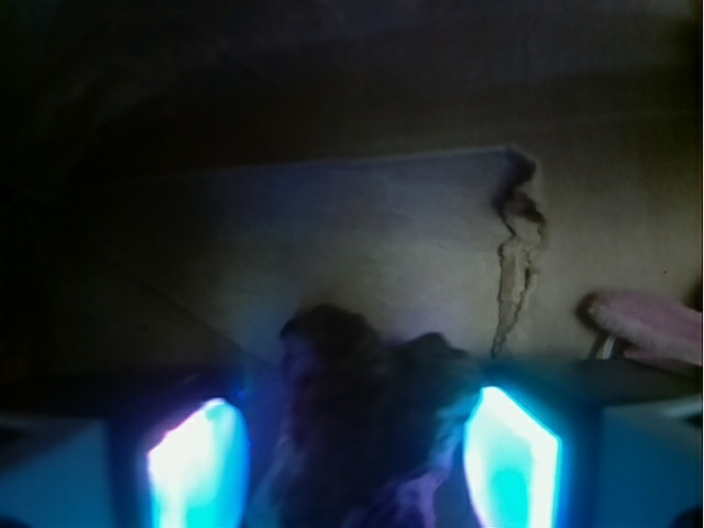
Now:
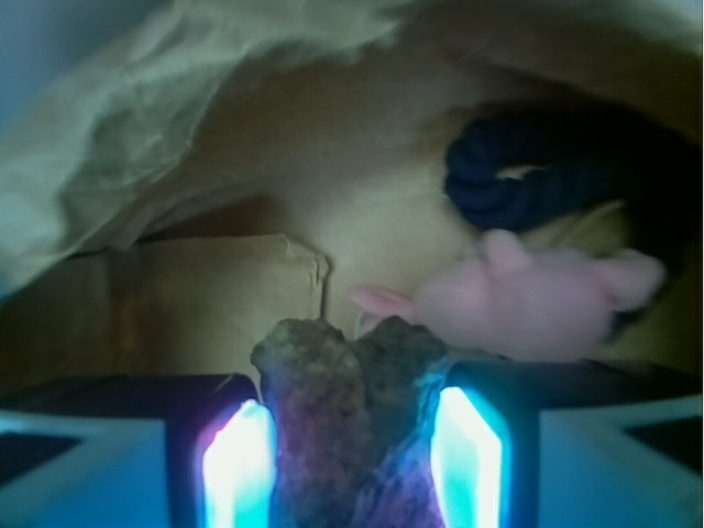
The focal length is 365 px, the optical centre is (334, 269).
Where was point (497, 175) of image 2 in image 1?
out of view
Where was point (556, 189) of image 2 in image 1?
out of view
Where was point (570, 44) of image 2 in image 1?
out of view
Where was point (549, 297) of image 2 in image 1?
out of view
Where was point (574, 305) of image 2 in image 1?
out of view
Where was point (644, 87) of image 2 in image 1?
out of view
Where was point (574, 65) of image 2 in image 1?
out of view
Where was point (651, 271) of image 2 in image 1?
out of view
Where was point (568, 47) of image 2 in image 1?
out of view
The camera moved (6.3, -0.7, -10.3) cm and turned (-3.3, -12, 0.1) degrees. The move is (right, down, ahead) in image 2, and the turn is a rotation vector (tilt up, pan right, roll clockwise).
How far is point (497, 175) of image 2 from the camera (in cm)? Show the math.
Same point in image 1: out of view, so can't triangulate
Depth by eye ~ 11.9 cm
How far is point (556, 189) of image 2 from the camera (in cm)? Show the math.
Same point in image 1: out of view, so can't triangulate
Depth by eye ~ 11.3 cm
